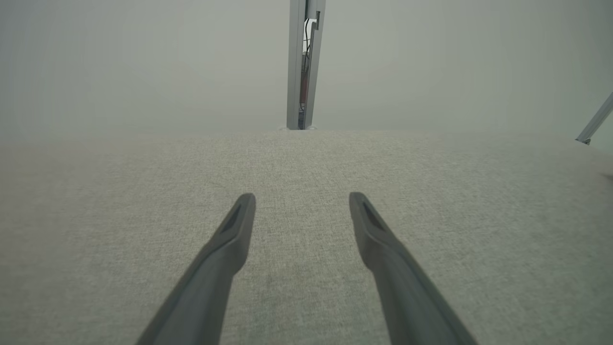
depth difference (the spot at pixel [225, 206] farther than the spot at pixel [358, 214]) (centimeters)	9.8
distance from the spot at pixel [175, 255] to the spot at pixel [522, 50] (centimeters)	84.2
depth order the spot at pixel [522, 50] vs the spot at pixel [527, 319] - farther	spot at pixel [522, 50]
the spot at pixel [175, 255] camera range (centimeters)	14.9
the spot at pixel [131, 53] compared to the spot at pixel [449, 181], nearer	spot at pixel [449, 181]
